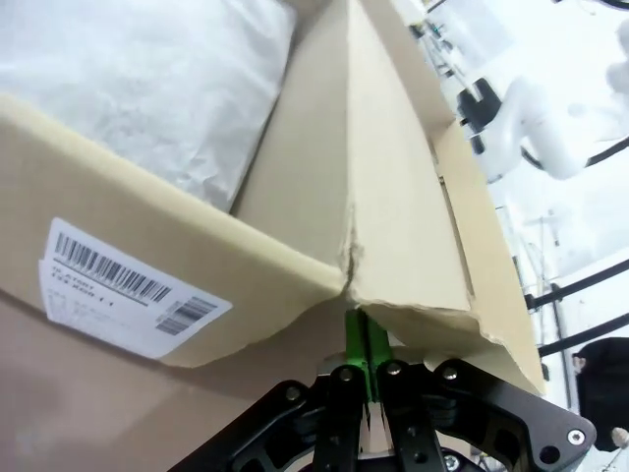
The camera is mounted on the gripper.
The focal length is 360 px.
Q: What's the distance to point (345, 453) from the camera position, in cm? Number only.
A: 7.5
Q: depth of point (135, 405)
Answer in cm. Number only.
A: 14.0
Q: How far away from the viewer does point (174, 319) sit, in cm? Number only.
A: 9.5
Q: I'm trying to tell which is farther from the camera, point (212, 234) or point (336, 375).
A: point (336, 375)
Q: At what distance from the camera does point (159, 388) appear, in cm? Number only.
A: 15.3
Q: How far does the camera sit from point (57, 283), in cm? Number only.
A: 8.6
